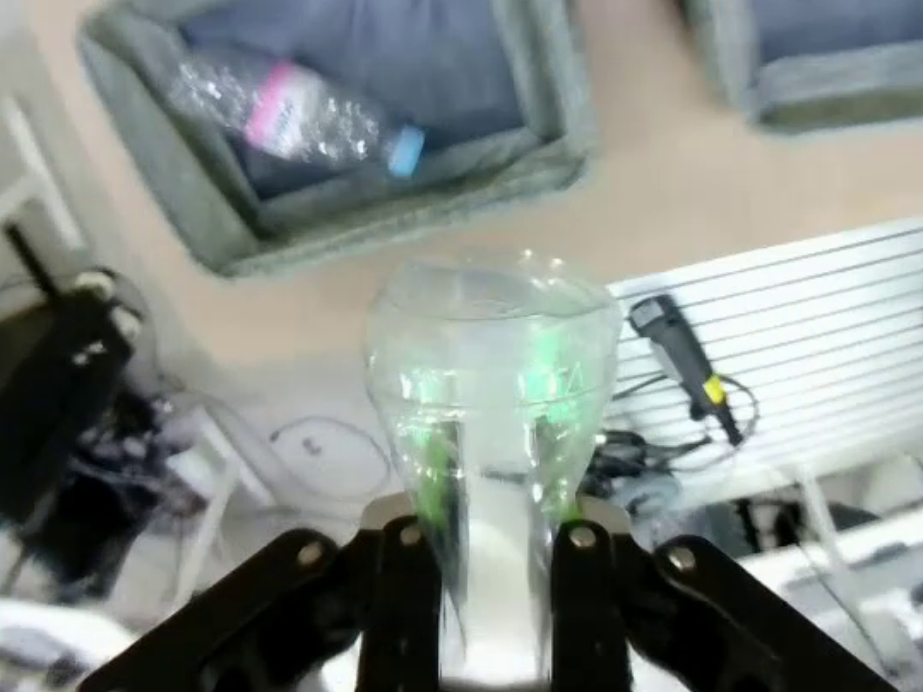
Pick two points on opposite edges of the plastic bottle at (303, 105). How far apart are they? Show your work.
Actual size ≈ 5.7 cm
Edges: (279, 157), (317, 76)
Size in the image = √((317 - 279)² + (157 - 76)²) = 89 px
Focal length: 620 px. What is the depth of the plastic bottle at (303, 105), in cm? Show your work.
Depth = focal length · actual size / size in the image = 620 · 5.7 / 89 = 39.7 cm
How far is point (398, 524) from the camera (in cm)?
11.2
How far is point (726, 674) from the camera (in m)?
0.085
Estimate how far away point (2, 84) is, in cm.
124.1
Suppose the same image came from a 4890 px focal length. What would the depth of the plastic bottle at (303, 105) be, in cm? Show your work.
Depth = focal length · actual size / size in the image = 4890 · 5.7 / 89 = 313.2 cm
